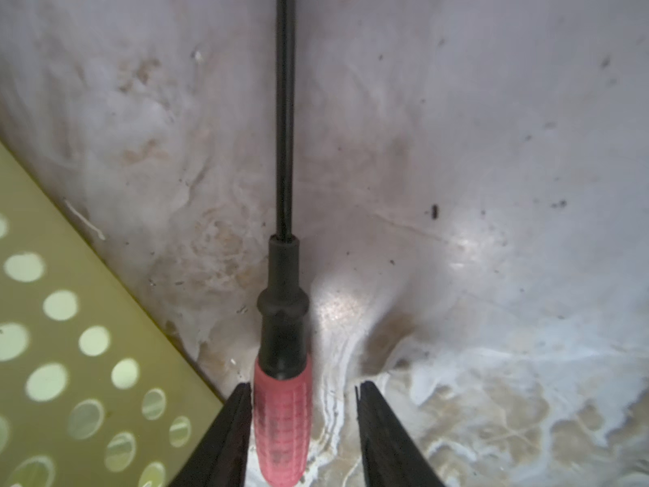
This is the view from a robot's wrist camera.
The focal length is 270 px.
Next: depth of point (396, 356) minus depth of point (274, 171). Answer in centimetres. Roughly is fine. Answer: Around 2 centimetres, I think.
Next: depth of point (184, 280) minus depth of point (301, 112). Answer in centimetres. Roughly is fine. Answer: Around 3 centimetres, I think.
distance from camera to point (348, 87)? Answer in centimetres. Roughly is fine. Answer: 7 centimetres or so.
